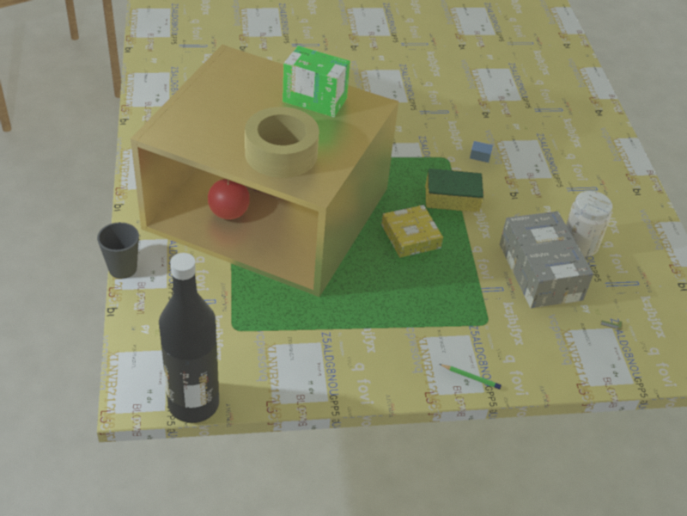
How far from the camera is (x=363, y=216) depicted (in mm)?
1659

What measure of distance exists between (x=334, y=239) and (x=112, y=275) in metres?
0.37

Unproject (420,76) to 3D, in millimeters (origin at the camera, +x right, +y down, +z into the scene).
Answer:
(162, -383, 2008)

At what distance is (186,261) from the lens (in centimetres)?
118.9

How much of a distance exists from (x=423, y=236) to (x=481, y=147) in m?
0.28

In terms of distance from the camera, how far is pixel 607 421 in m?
2.41

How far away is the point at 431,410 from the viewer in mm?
1424

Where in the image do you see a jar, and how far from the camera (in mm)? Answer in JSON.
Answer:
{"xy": [589, 220], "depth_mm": 1606}

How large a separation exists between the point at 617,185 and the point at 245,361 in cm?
81.3

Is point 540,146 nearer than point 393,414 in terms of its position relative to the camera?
No

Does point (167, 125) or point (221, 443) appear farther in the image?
point (221, 443)

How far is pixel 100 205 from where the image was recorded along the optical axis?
2.82 meters

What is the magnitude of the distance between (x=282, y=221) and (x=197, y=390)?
0.43 meters

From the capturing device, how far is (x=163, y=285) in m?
1.56

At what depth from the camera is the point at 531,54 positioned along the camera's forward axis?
209.2 cm

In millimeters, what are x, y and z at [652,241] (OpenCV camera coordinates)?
(554, -30, 1709)

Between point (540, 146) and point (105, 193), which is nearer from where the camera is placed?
point (540, 146)

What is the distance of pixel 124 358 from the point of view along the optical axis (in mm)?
1451
